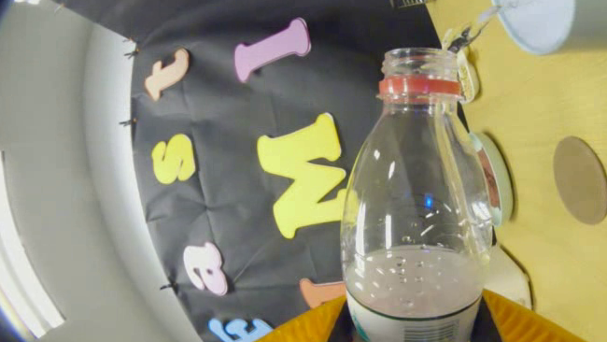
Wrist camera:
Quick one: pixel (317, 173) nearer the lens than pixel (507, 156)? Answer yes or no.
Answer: No.
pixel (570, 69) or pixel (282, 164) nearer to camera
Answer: Pixel (570, 69).
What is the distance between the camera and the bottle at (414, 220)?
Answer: Roughly 91 mm.
